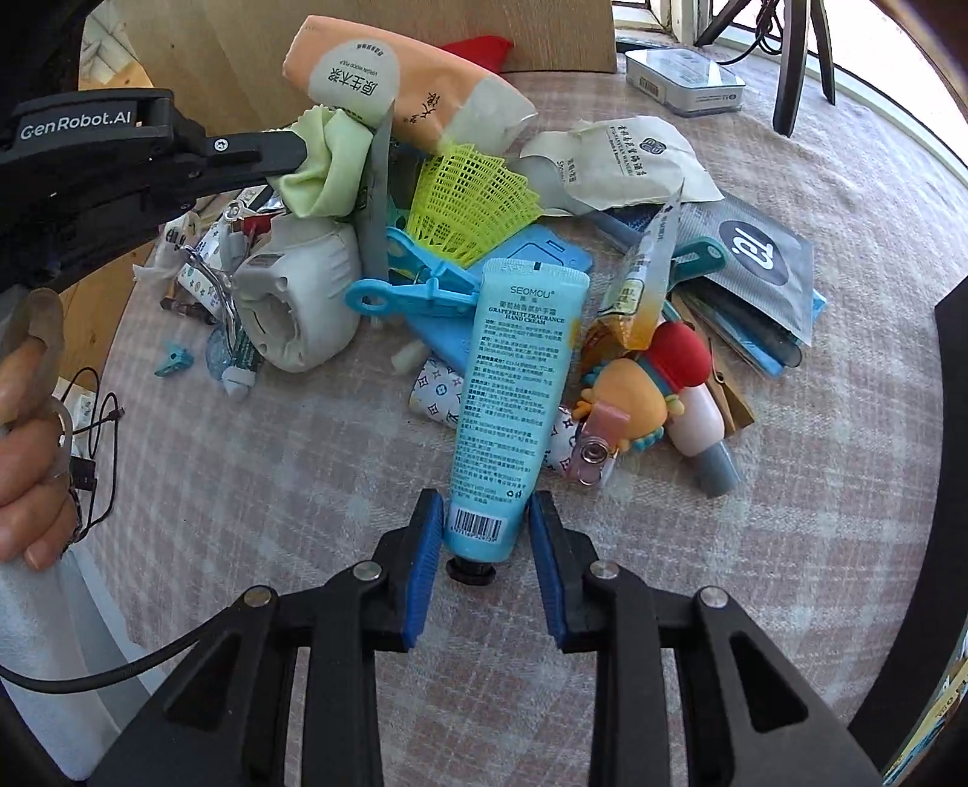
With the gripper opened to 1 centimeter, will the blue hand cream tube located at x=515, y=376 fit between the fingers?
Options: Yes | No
No
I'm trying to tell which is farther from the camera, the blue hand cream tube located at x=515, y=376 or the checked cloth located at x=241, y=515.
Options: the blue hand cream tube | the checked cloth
the checked cloth
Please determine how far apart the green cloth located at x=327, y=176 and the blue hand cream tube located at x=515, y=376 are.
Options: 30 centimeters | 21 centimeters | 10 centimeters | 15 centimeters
10 centimeters
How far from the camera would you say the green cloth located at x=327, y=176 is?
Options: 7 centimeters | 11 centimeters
11 centimeters
